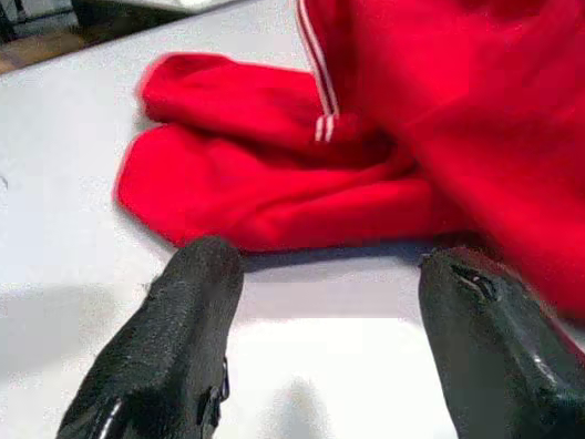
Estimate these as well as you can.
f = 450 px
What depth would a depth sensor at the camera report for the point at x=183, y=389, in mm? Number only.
62
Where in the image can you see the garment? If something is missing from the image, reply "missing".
x=303, y=175
